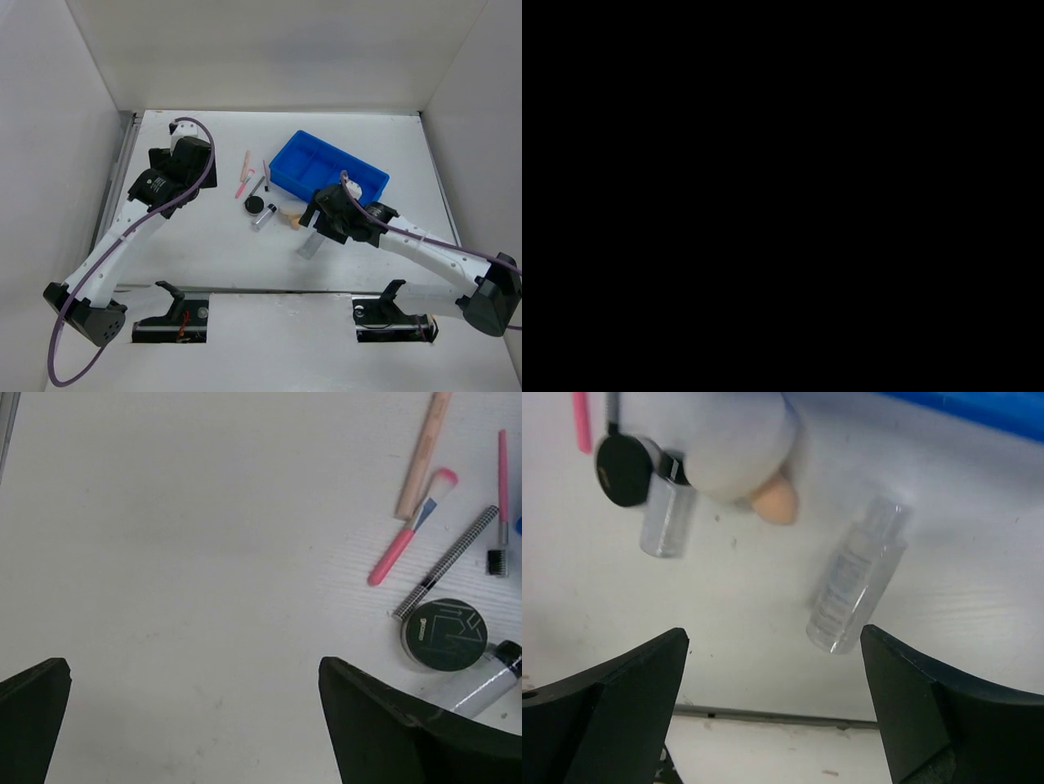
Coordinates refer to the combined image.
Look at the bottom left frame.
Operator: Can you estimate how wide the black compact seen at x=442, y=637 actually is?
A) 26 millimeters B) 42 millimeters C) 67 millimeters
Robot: C) 67 millimeters
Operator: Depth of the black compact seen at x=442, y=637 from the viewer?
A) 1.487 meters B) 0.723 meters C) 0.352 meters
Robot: C) 0.352 meters
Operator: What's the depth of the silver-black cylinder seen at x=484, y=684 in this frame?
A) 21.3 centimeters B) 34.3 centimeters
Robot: B) 34.3 centimeters
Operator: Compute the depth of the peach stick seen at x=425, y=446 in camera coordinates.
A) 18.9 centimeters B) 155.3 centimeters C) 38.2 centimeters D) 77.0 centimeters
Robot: C) 38.2 centimeters
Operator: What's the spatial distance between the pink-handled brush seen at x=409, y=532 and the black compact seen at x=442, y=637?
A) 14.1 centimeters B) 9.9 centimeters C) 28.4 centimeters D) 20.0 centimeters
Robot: B) 9.9 centimeters
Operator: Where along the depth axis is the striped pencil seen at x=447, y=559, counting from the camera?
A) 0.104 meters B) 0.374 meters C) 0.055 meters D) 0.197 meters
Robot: B) 0.374 meters
